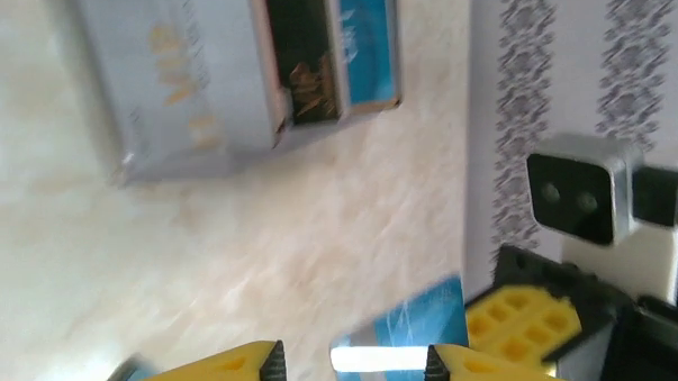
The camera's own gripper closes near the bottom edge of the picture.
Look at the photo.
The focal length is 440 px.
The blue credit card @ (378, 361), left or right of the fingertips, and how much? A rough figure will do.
7 mm right.
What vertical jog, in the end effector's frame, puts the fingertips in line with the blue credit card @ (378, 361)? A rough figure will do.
Go 39 mm down.
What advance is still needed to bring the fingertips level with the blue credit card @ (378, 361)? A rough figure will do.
That'd be 39 mm.
